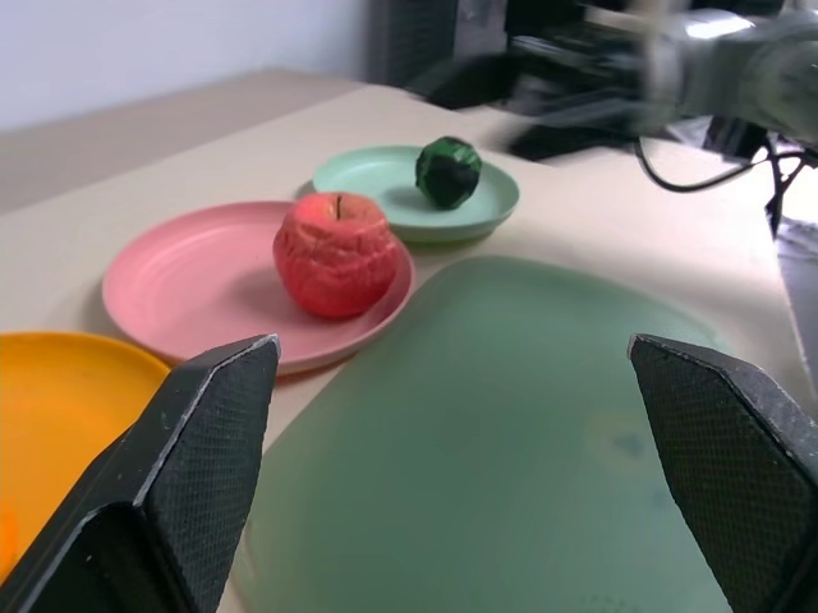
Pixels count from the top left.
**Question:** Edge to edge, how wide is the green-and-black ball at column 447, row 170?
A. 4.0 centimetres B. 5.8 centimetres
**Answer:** B. 5.8 centimetres

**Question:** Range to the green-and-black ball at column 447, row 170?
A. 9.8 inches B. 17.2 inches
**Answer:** B. 17.2 inches

